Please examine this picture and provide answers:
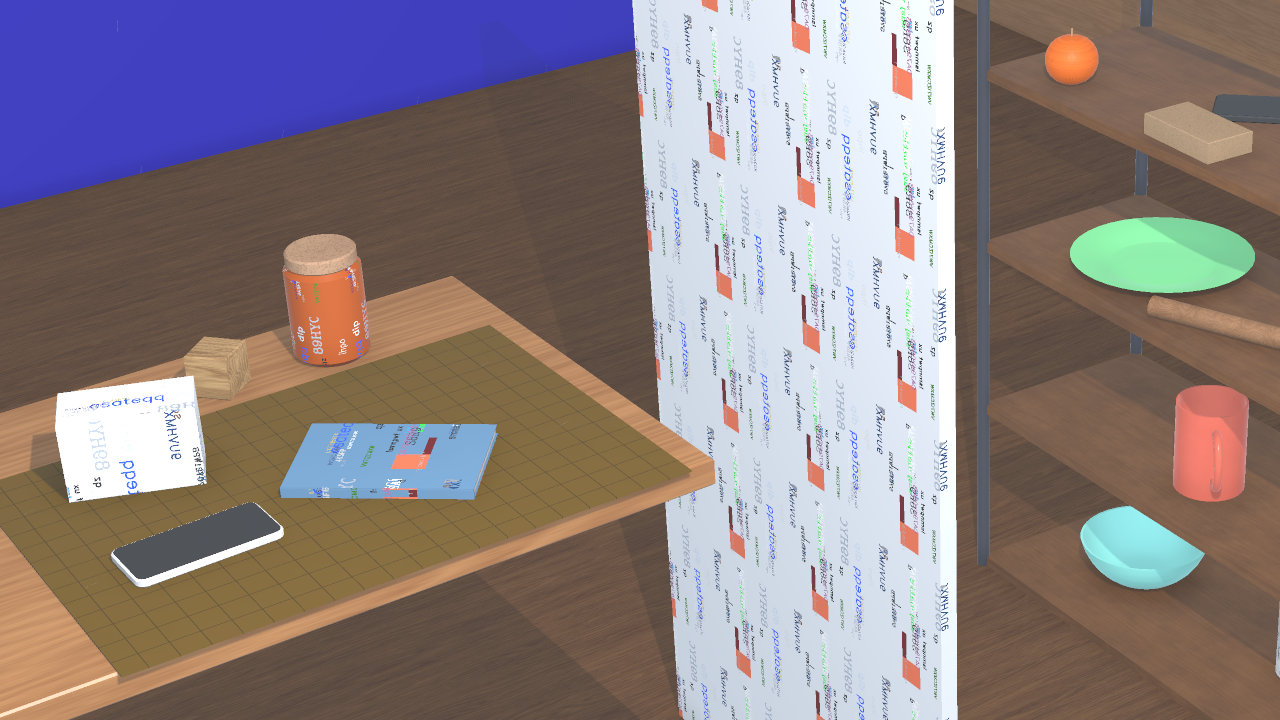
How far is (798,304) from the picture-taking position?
2.59 m

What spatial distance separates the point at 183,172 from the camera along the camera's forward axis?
4.85m

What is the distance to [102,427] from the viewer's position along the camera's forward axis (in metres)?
2.27

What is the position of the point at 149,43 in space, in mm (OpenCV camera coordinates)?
(-935, -603, 4772)

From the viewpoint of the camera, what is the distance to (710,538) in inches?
114.67

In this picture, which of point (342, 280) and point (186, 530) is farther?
point (342, 280)

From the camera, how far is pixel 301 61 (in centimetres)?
494.3

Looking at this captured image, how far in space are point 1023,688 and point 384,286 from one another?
159.9 centimetres

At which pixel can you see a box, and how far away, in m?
(130, 439), 2.277 m

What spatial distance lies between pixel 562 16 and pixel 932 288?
9.640ft

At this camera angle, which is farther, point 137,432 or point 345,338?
point 345,338

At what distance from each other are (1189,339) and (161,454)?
1.24 m

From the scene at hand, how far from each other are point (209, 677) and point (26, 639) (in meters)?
1.19

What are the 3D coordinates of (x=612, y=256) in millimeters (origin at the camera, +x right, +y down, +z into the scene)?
(-48, -181, 4376)

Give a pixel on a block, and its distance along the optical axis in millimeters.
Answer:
(218, 367), 2448 millimeters

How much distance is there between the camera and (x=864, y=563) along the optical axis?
2.62m

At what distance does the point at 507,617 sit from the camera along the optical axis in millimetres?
3352

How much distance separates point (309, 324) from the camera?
2.49m

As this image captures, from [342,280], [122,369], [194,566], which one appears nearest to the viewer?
[194,566]
